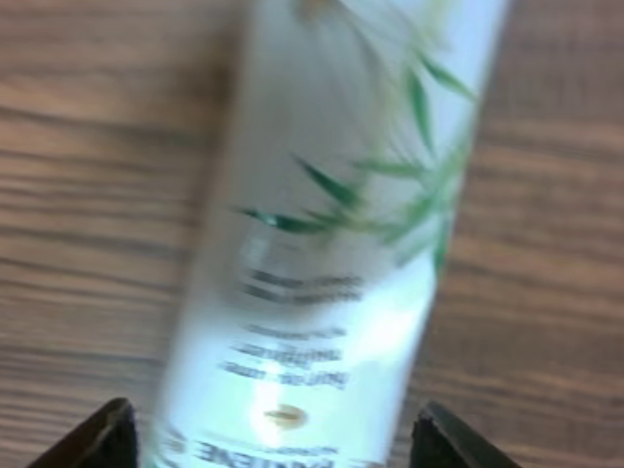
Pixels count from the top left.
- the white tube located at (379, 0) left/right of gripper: right
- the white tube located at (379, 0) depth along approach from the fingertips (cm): 2.3
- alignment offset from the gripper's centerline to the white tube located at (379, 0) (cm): right 1.7, up 6.9
